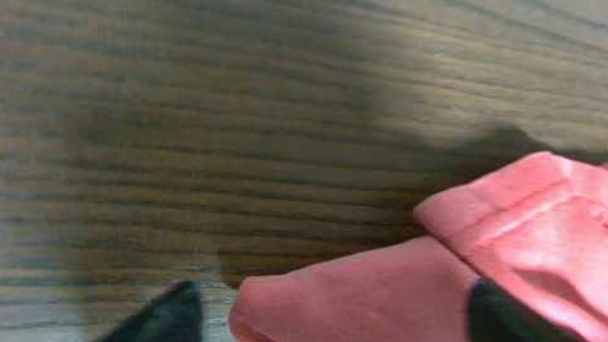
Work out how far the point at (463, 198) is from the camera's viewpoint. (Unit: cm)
Approx. 12.6 cm
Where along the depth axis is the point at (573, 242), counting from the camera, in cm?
Approx. 12.7 cm
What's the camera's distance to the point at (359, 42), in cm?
Approx. 13.7 cm
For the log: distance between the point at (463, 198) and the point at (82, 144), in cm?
Approx. 11.1 cm
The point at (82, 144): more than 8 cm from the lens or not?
Yes
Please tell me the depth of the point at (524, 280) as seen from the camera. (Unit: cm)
Approx. 12.5 cm
